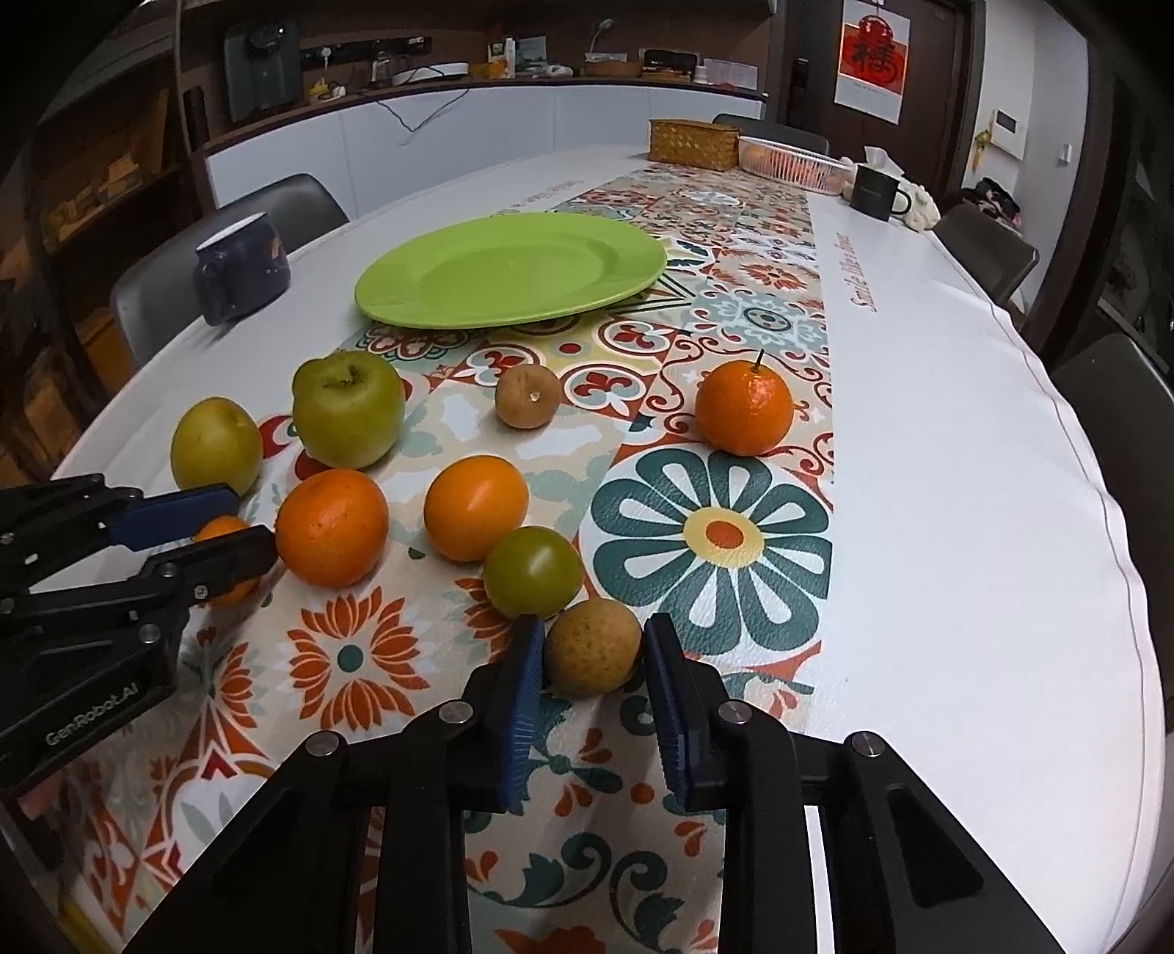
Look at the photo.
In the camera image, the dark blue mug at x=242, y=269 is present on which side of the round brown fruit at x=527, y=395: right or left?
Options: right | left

left

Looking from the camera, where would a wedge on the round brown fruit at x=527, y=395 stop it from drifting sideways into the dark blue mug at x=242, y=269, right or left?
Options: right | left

left

